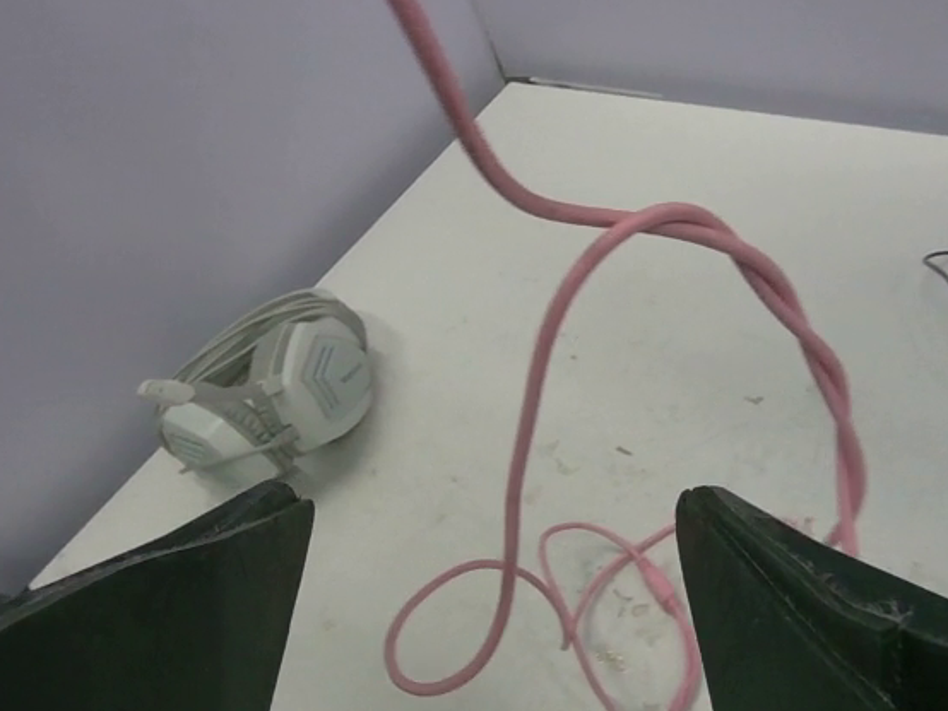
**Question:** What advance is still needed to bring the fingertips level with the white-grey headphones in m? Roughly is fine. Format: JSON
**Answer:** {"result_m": 0.26}

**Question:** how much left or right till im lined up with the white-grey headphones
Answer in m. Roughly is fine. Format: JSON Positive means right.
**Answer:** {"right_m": -0.16}

